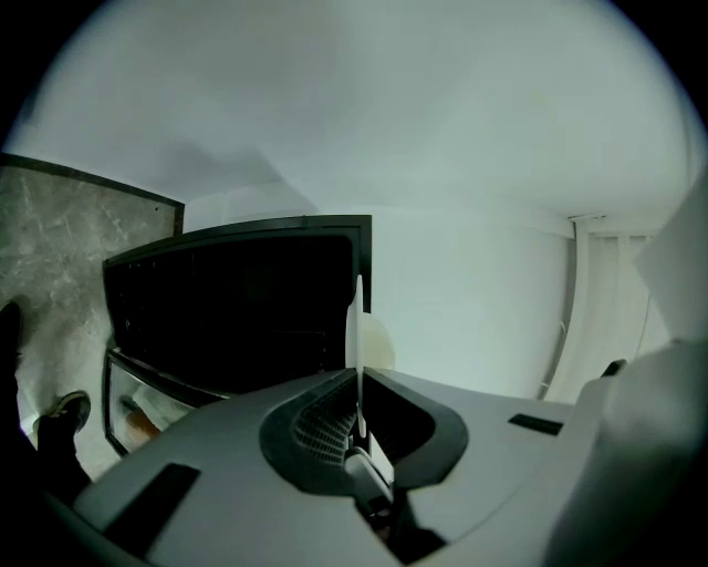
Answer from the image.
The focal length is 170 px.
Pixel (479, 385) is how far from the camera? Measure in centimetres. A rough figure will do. Approx. 85 cm
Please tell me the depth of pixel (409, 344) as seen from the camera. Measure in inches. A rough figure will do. Approx. 31 in
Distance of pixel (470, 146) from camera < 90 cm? Yes
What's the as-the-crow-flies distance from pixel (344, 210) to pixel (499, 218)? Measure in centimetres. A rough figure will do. Approx. 83 cm
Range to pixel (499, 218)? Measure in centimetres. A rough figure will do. Approx. 71 cm
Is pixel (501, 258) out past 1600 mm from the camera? No
